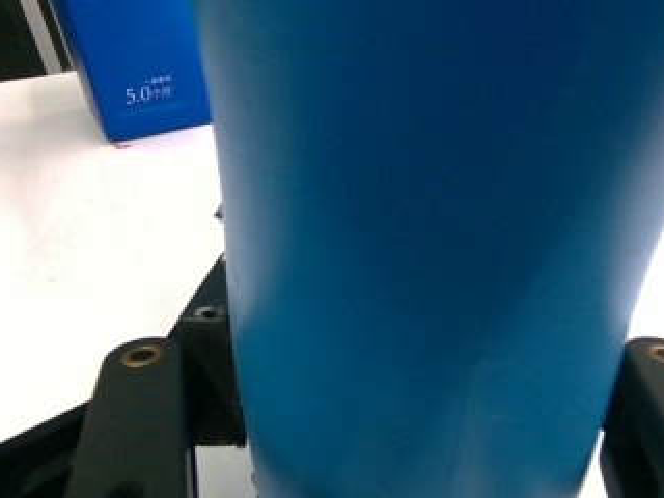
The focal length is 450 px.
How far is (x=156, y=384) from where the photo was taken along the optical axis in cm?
6.6

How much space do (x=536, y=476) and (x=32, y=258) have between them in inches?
9.22

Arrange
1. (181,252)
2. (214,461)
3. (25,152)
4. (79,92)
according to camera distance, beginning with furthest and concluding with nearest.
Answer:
(79,92) → (25,152) → (181,252) → (214,461)

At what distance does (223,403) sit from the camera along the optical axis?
8.0 cm

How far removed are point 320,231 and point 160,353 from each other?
1.70 inches

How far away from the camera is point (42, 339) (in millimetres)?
176

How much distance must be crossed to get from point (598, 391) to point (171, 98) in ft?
1.08

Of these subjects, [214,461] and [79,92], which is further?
[79,92]

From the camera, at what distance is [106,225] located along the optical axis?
0.786 ft

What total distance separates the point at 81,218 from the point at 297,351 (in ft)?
0.76

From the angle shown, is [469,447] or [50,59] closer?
[469,447]

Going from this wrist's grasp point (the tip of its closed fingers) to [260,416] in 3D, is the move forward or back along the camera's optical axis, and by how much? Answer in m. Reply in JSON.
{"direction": "back", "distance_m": 0.045}

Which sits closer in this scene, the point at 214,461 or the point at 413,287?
the point at 413,287

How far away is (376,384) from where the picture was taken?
2.10 inches

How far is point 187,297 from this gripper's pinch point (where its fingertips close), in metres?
0.11

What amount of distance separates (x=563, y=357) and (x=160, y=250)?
202mm

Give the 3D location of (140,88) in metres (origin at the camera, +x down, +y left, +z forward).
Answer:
(-0.111, 0.132, 0.310)

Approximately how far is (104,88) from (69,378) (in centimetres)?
21.5

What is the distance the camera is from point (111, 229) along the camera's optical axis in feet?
0.78

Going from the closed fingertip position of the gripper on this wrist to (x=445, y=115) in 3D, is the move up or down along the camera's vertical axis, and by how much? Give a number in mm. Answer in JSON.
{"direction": "up", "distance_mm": 18}

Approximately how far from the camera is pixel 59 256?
0.22m

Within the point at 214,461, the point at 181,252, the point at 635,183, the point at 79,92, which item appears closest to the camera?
the point at 635,183

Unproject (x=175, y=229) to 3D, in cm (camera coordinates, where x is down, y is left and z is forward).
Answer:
(-1.0, 8.2, 23.7)

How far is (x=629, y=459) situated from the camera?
0.219ft

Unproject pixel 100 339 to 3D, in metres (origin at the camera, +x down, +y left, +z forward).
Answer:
(0.035, 0.091, 0.177)

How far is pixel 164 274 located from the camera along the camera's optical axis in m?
0.21

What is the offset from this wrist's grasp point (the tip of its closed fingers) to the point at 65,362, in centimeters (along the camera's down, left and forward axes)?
(3.6, 10.9, 5.5)
